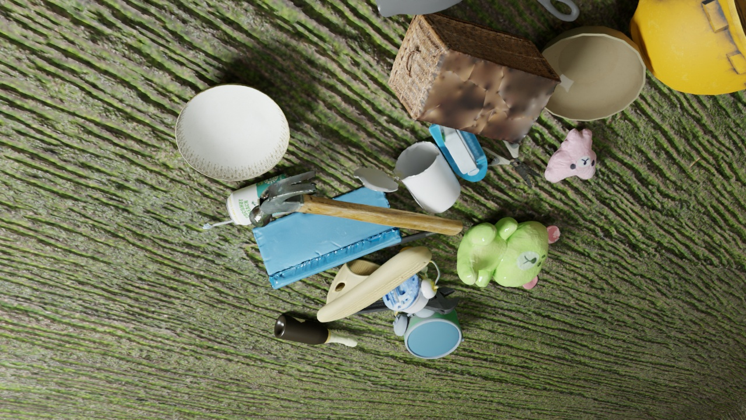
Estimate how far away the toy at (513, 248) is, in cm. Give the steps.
Edges: (461, 239), (557, 239)
Physical span parallel to the image plane ≈ 18.1 cm
Span in pixels = 557 - 461 = 96 px
Focal length ≈ 530 px
Distance from the camera = focal length · physical span / span in pixels = 530 · 18.1 / 96 = 99.9 cm
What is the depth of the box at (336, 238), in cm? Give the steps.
Edges: (261, 255), (389, 206)
Physical span parallel to the image plane ≈ 23.3 cm
Span in pixels = √((389 - 261)² + (255 - 206)²) = 137 px
Distance from the camera = focal length · physical span / span in pixels = 530 · 23.3 / 137 = 90.1 cm
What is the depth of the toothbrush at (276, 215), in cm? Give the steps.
Edges: (206, 223), (289, 213)
Physical span parallel to the image plane ≈ 13.2 cm
Span in pixels = √((289 - 206)² + (223 - 213)²) = 84 px
Distance from the camera = focal length · physical span / span in pixels = 530 · 13.2 / 84 = 83.3 cm
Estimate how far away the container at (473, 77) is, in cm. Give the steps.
Edges: (396, 56), (549, 100)
Physical span parallel to the image plane ≈ 21.4 cm
Span in pixels = √((549 - 396)² + (100 - 56)²) = 159 px
Distance from the camera = focal length · physical span / span in pixels = 530 · 21.4 / 159 = 71.3 cm
